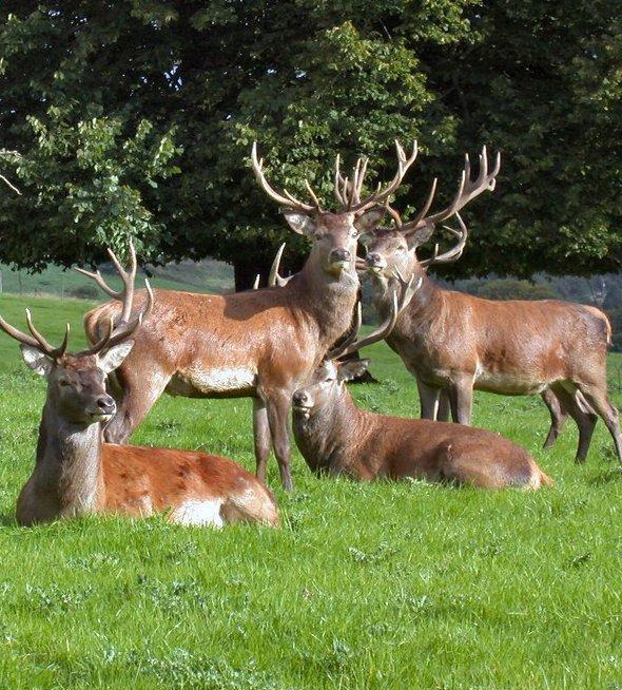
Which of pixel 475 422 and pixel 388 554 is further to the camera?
pixel 475 422

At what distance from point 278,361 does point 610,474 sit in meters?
2.97

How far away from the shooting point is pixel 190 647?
34.6ft

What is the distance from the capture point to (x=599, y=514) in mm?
17037

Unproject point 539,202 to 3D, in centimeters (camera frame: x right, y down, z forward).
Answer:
(340, -213, 3952)

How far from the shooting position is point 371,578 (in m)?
12.9

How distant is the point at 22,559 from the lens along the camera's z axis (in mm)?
13103

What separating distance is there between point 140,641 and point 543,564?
379 centimetres

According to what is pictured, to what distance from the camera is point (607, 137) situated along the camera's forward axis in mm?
39740

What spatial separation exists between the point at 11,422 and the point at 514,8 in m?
17.4

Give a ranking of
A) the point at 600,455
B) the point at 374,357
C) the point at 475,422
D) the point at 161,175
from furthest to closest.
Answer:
the point at 374,357 > the point at 161,175 > the point at 475,422 > the point at 600,455

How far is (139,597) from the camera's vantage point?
468 inches

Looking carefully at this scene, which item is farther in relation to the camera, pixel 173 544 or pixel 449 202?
pixel 449 202

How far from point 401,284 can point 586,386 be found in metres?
2.16

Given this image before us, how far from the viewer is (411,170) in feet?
134

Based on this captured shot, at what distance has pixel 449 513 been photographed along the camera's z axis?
16846 mm

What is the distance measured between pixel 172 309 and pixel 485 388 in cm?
623

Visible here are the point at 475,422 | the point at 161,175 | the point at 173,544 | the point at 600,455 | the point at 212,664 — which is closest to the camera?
the point at 212,664

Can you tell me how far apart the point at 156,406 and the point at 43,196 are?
7504mm

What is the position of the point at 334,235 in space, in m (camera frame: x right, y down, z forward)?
(0.19, -0.87, 21.08)

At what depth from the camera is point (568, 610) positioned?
11964mm

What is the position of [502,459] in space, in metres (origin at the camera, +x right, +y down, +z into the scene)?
(1.38, 0.82, 19.13)
